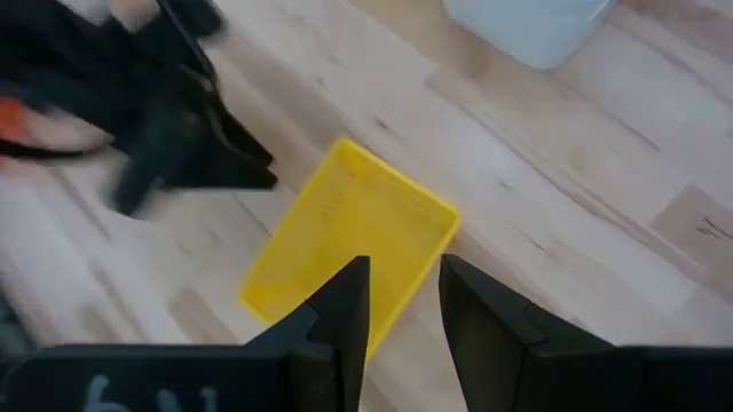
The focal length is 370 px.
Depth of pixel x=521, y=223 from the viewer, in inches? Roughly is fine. 12in
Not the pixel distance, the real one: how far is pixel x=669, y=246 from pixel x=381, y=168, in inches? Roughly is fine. 9in
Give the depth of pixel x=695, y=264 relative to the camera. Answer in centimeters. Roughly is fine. 27cm
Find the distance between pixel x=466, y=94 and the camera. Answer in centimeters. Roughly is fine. 33cm
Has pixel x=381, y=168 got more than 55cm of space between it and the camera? No
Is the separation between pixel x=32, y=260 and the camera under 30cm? No
